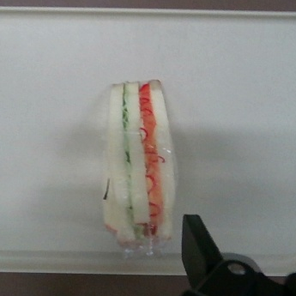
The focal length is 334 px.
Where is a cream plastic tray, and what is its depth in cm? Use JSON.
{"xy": [7, 117], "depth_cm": 32.8}
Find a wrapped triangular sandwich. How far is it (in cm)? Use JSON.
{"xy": [140, 164], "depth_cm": 26.1}
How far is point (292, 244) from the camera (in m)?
0.345
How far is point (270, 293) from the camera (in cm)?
9.9
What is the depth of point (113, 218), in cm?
26.9
